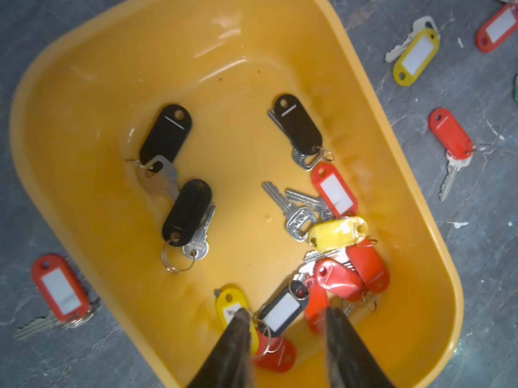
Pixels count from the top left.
### Is the pixel column number of the keys at [337, 276] higher than that of the image's centre column?
yes

### To bring the keys at [337, 276] and the gripper together by moving only the gripper, which way should it go in the camera view: left or right?
right

### Suppose two copies of the storage box at [82, 101] slid sideways at the same speed in opposite directions. Which way, right or left, is the one that exits the photo first going?
left

